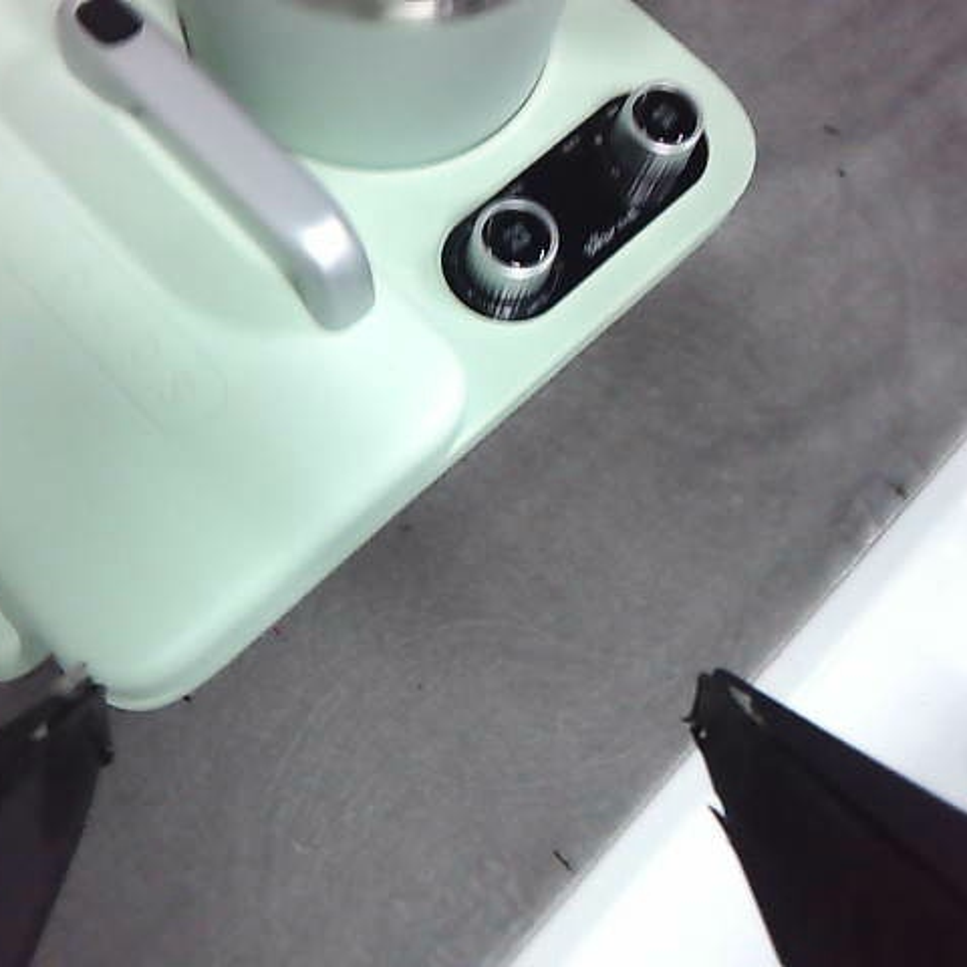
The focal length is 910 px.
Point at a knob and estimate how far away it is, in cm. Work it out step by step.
Pixel: (655, 135)
Edges: (623, 189), (680, 89)
Span in pixels = √((680 - 623)² + (189 - 89)²) = 115 px
True span ≈ 4.4 cm
Distance = focal length · true span / span in pixels = 910 · 4.4 / 115 = 34.8 cm
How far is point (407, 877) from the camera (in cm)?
34.6
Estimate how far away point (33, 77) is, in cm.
32.8
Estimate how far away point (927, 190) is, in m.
0.46
